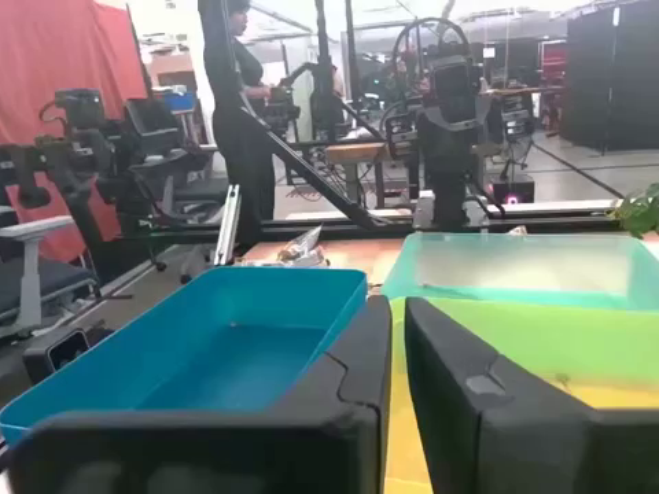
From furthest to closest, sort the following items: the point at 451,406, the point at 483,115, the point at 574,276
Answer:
the point at 483,115, the point at 574,276, the point at 451,406

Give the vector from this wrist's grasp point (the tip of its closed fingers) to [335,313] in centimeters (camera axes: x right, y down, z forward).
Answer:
(-1.2, 5.0, 35.5)

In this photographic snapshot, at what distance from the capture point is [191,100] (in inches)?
142.57

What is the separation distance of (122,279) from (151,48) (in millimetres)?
1855

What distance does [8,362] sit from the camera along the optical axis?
2026 millimetres

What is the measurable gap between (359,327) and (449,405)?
0.88 inches

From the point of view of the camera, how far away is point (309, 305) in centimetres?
47.2

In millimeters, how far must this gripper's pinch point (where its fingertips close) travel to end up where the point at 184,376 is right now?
364

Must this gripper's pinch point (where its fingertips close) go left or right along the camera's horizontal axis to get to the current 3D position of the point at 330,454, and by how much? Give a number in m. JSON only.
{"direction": "left", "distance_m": 0.019}

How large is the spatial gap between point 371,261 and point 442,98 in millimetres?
254

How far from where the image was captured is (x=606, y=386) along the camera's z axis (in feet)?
1.090

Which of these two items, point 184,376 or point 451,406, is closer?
point 451,406

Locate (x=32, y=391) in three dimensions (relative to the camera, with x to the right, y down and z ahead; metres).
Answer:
(-0.198, 0.097, 0.310)

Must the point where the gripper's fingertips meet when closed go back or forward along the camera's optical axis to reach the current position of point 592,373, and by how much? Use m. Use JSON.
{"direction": "forward", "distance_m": 0.226}

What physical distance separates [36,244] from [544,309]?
1.765 metres

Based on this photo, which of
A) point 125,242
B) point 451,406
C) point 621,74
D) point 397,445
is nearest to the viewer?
point 451,406

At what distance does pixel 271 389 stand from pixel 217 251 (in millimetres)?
397

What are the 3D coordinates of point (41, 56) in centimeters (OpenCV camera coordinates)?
(-137.1, -90.9, 222.0)

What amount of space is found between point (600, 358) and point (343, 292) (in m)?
0.234

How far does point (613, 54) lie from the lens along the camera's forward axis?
3.789 metres

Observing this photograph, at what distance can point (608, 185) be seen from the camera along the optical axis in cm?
315.2

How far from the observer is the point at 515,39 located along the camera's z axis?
4.091 metres

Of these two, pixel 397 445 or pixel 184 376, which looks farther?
pixel 184 376

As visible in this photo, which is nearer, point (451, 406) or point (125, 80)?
point (451, 406)

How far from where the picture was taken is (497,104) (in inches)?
21.91

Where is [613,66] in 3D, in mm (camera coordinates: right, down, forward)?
(2561, -1634, 3816)

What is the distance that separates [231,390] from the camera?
392mm
